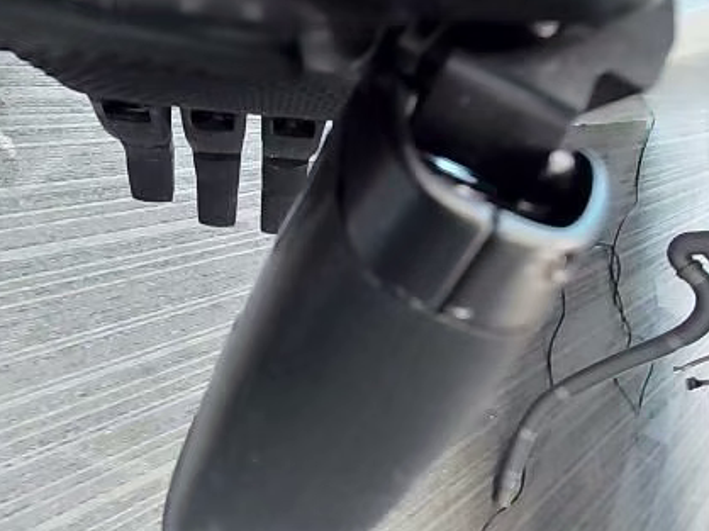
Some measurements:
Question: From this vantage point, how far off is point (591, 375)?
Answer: About 1.097 m

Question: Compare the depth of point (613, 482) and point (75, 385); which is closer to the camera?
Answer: Point (75, 385)

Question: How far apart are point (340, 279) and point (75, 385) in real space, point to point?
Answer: About 0.581 m

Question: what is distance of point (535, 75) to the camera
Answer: About 0.061 m

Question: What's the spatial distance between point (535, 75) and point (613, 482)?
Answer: About 1.463 m

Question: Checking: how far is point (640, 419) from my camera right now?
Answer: About 1.408 m

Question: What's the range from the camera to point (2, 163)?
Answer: About 0.510 m

